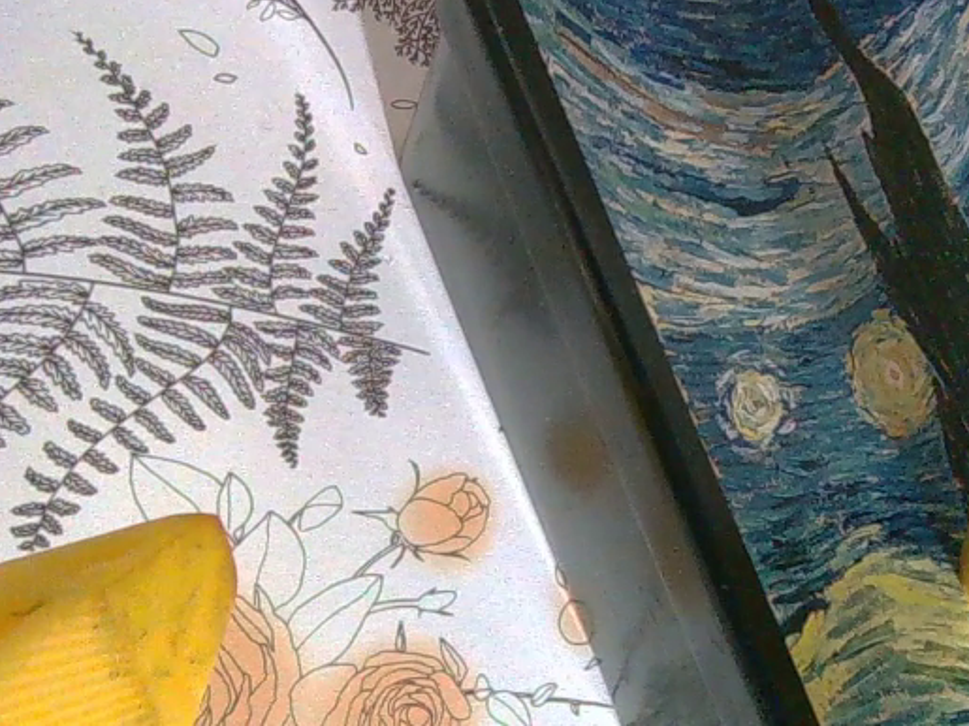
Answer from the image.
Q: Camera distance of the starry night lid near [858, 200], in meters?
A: 0.099
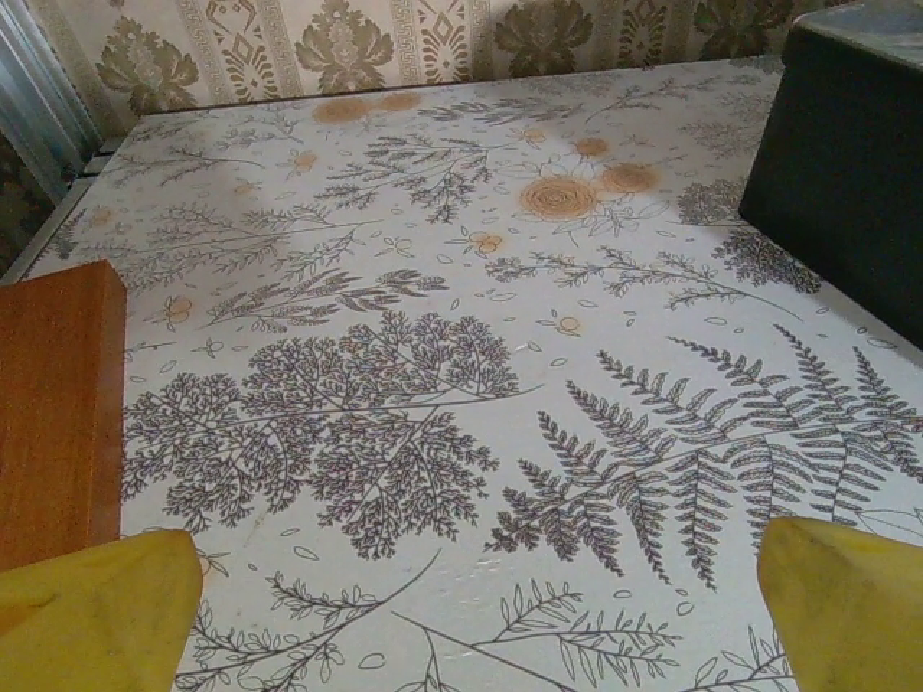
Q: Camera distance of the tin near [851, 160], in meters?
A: 0.212
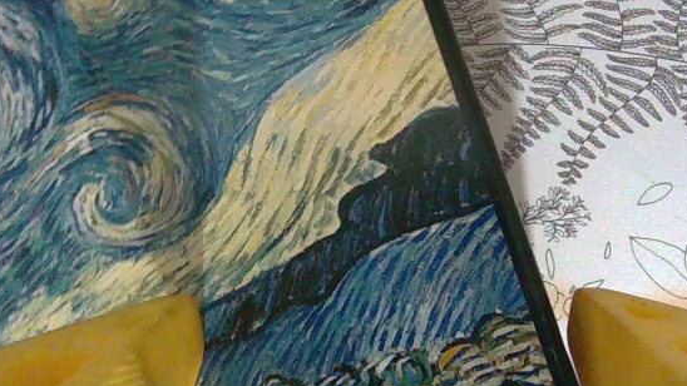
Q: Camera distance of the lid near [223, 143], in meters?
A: 0.097
